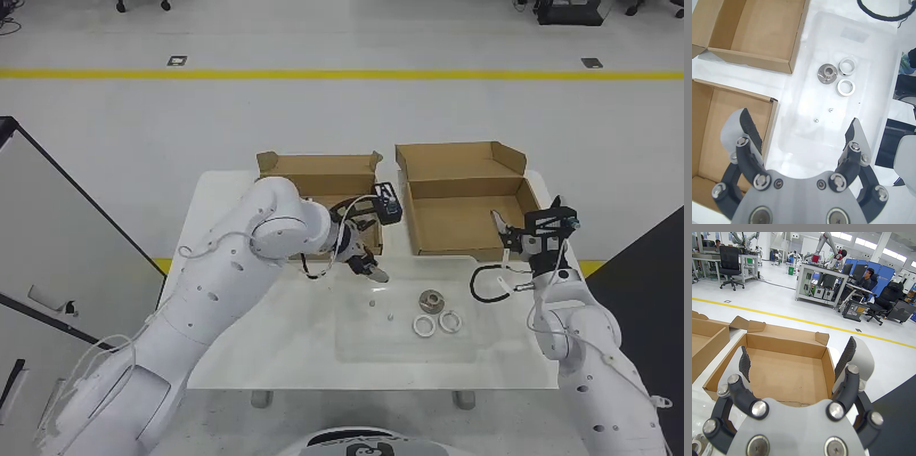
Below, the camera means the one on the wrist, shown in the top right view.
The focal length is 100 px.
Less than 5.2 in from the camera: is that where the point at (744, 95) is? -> no
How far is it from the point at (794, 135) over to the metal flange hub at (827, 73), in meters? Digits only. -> 0.198
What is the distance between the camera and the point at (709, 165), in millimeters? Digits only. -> 285
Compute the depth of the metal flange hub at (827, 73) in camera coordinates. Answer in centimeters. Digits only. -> 28.3
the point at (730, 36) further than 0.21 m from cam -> yes
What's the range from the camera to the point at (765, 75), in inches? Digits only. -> 11.5
